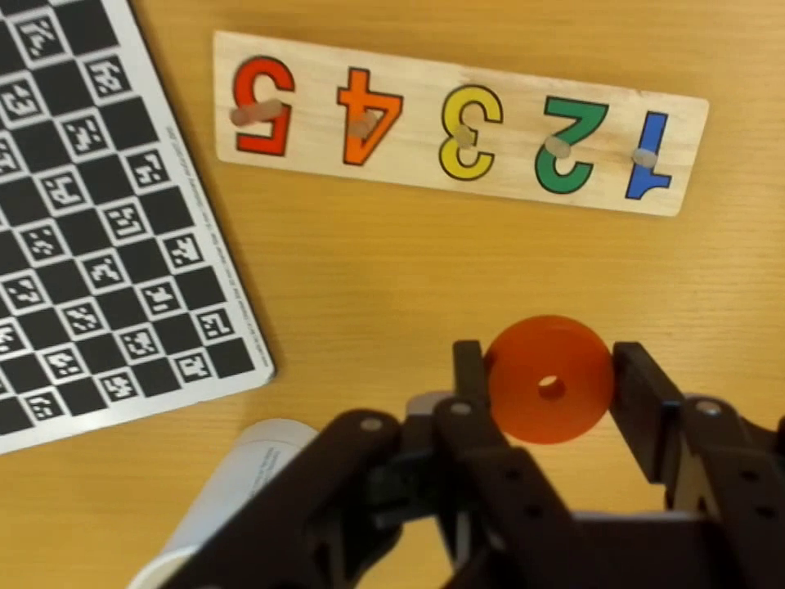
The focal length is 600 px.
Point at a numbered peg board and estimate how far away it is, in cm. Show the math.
Pixel: (413, 106)
Edges: (215, 95), (694, 158)
Span in the image = sqrt((694 - 215)^2 + (158 - 95)^2) = 483 px
Real span ≈ 21.4 cm
Depth = focal length * real span / span in the image = 600 * 21.4 / 483 = 26.6 cm
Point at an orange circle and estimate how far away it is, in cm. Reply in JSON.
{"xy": [546, 347], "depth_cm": 15.8}
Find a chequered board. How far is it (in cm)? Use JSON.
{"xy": [63, 245], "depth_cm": 28.1}
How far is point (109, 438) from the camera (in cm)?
33.9
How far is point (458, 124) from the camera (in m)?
0.265
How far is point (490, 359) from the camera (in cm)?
16.1
